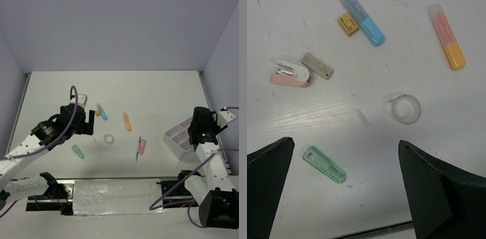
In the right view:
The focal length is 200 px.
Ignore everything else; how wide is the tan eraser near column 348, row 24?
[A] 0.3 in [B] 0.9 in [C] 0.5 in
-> [B]
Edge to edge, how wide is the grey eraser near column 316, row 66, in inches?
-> 0.9 in
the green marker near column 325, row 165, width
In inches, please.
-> 1.1 in
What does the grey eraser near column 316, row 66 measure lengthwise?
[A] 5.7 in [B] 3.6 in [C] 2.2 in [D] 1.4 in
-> [C]
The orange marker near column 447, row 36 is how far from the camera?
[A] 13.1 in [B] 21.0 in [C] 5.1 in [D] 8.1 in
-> [A]
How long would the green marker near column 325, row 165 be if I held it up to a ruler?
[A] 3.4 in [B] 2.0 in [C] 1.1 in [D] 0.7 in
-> [A]
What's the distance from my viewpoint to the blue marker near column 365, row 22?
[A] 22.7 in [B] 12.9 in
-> [B]
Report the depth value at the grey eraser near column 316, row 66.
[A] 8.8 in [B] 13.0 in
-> [B]
